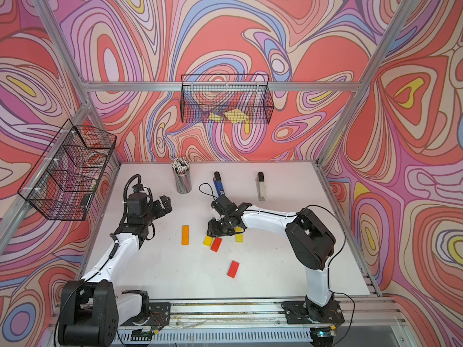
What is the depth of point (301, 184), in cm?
112.4
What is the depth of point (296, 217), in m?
0.551
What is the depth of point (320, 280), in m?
0.570
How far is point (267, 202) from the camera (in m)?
1.075
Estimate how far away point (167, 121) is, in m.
1.074
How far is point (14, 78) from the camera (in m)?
0.610
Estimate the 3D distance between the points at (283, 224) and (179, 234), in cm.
52.9
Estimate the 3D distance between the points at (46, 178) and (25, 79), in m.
0.306
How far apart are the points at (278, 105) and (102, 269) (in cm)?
97.1
